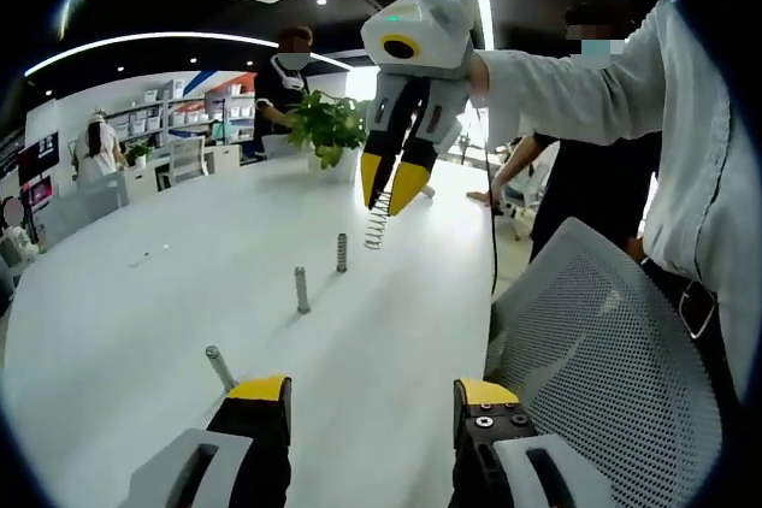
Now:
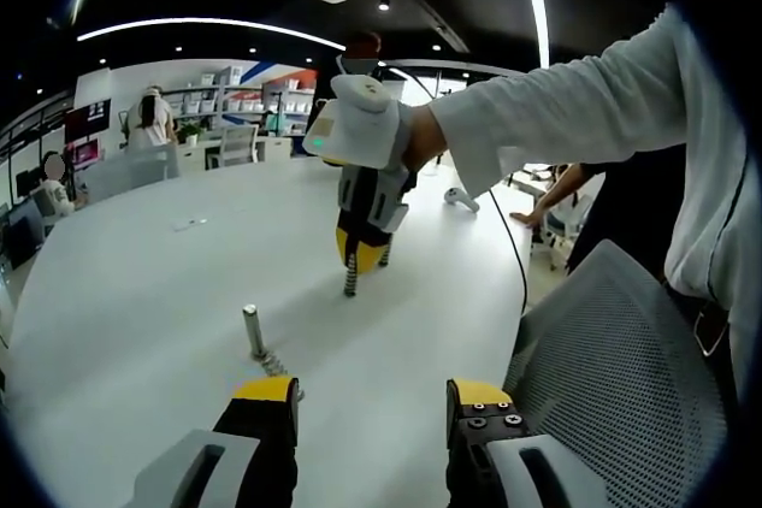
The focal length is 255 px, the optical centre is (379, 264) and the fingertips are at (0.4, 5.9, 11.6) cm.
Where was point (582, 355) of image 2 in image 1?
[558, 338]
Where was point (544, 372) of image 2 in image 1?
[521, 357]
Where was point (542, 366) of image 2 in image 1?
[518, 350]
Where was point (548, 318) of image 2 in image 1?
[520, 301]
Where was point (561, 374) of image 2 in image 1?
[539, 358]
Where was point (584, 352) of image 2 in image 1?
[561, 334]
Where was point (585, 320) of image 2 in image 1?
[559, 301]
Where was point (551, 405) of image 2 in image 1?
[531, 389]
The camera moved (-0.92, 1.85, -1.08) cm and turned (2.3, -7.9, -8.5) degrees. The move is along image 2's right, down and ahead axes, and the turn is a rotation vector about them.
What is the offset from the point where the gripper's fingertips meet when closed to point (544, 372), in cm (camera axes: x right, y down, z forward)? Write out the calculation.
In image 1: (521, 357)
Lens distortion: too large to triangulate
Depth: about 21.4 cm
Right of the camera: about 17.8 cm
Down from the camera: about 11.7 cm
From the fingertips = (right, down, depth) - fingertips = (17.8, 11.7, 21.4) - (0.4, 5.9, 11.6) = (17.4, 5.8, 9.8) cm
Is that point where the fingertips would close? no
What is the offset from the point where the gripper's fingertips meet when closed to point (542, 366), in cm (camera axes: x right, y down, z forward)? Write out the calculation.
In image 1: (518, 350)
Lens distortion: too large to triangulate
Depth: about 22.5 cm
Right of the camera: about 18.2 cm
Down from the camera: about 11.4 cm
From the fingertips = (right, down, depth) - fingertips = (18.2, 11.4, 22.5) - (0.4, 5.9, 11.6) = (17.8, 5.5, 10.9) cm
Is that point where the fingertips would close? no
